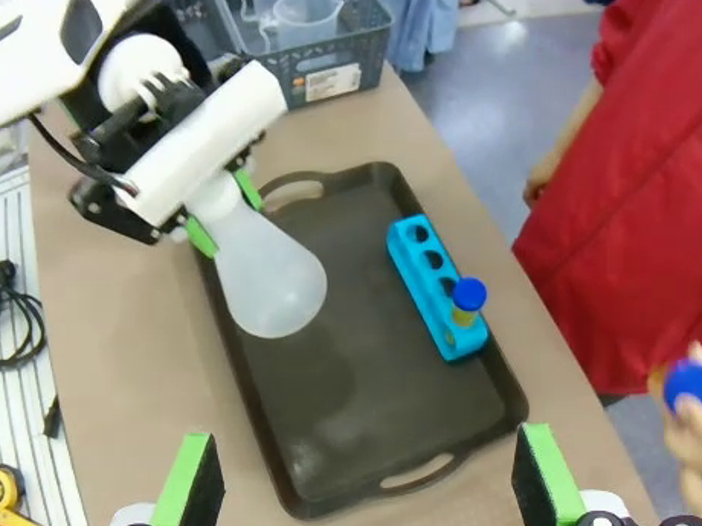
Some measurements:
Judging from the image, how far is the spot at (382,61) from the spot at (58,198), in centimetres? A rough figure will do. Straight line: 52 centimetres.
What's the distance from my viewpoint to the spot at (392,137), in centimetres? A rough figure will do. It's about 79 centimetres away.
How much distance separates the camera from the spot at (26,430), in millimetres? Its depth is about 692 millimetres.
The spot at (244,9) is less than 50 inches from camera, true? Yes.
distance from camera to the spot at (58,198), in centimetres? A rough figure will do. Roughly 73 centimetres.
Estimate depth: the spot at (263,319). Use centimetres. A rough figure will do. Roughly 42 centimetres from the viewpoint.
